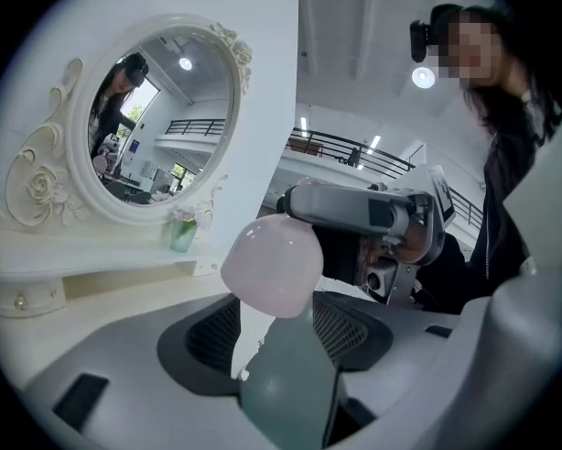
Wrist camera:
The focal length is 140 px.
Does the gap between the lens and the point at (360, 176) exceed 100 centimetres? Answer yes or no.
yes

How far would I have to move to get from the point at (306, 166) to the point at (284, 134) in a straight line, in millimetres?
2084 millimetres

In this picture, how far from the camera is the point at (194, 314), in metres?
0.057 metres

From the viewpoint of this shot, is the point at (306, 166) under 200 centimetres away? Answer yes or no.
no

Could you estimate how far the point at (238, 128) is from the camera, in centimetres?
49.2 centimetres

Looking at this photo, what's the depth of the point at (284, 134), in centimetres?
102.6 centimetres

